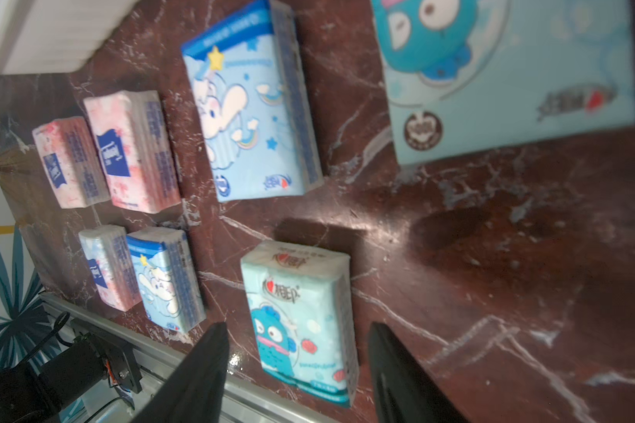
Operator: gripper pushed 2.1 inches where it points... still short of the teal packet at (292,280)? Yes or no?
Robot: no
